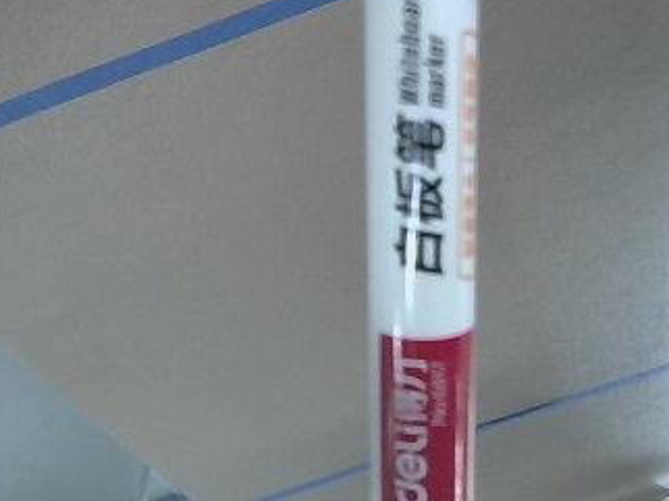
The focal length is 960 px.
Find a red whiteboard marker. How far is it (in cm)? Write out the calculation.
Pixel: (422, 156)
Opposite edges: (366, 172), (476, 172)
Apparent size = 476 - 366 = 110 px
Real size ≈ 1.4 cm
Depth = focal length · real size / apparent size = 960 · 1.4 / 110 = 12.2 cm
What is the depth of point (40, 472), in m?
0.901
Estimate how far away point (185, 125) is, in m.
0.381
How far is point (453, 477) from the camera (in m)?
0.131
